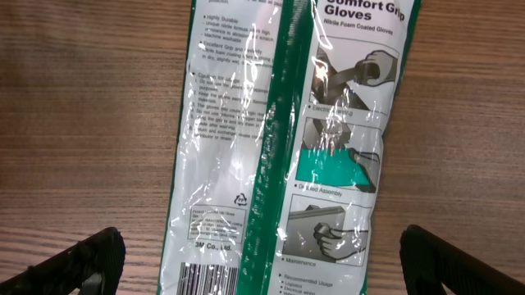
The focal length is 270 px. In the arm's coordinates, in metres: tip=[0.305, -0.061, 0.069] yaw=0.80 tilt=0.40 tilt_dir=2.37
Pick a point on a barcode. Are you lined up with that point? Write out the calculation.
Barcode: at (205, 279)
Where the gripper would land: (261, 196)
Offset right in the picture ≈ -0.035 m
Offset up in the picture ≈ -0.052 m
Picture right, in the arm's axes = (cos(yaw), sin(yaw)) = (cos(0.80), sin(0.80)) = (0.697, 0.717)
Picture up, in the arm's axes = (-sin(yaw), cos(yaw)) = (-0.717, 0.697)
Move = offset right × picture right + offset up × picture up = -0.035 × (0.697, 0.717) + (-0.052) × (-0.717, 0.697) = (0.013, -0.061) m
New position = tip + move = (0.305, -0.061) + (0.013, -0.061) = (0.318, -0.122) m
Distance to move = √(0.013² + (-0.061)²) = 0.062 m
Lined up (within 0.02 m)? 0.062 ≥ 0.02, so no
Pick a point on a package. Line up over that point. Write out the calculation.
Package: at (338, 74)
Where the gripper would land: (261, 196)
Offset right in the picture ≈ 0.044 m
Offset up in the picture ≈ 0.074 m
Picture right, in the arm's axes = (cos(yaw), sin(yaw)) = (cos(0.80), sin(0.80)) = (0.697, 0.717)
Picture up, in the arm's axes = (-sin(yaw), cos(yaw)) = (-0.717, 0.697)
Move = offset right × picture right + offset up × picture up = 0.044 × (0.697, 0.717) + 0.074 × (-0.717, 0.697) = (-0.022, 0.083) m
New position = tip + move = (0.305, -0.061) + (-0.022, 0.083) = (0.283, 0.022) m
Distance to move = √((-0.022)² + 0.083²) = 0.086 m
Already lined up (within 0.02 m)? 0.086 ≥ 0.02, so no
